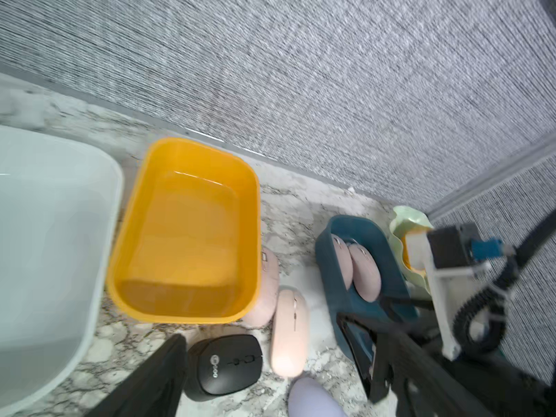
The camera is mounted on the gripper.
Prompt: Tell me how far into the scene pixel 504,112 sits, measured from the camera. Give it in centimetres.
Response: Roughly 50.6 cm from the viewpoint.

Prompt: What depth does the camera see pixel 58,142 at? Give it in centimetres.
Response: It's roughly 27.3 cm from the lens.

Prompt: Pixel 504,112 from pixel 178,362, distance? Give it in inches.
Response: I'd say 28.7 in.

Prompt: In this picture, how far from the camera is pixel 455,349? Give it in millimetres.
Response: Roughly 163 mm.

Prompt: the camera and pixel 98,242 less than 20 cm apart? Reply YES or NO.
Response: NO.

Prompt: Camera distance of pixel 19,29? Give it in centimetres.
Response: Its depth is about 34.4 cm.

